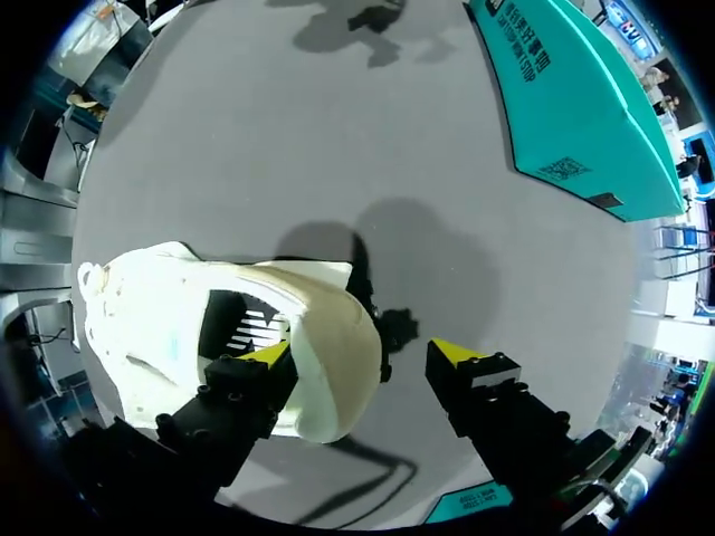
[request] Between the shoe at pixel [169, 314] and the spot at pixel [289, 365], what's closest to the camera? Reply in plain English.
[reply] the spot at pixel [289, 365]
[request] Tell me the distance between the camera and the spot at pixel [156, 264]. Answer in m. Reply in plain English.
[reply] Approximately 0.163 metres.
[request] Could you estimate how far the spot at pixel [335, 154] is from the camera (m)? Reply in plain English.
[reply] Roughly 0.179 metres.
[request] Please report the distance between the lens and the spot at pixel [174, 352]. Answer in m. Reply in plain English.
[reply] 0.165 metres.
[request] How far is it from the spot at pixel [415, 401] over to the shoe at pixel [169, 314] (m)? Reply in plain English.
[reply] Around 0.241 metres, point to point.
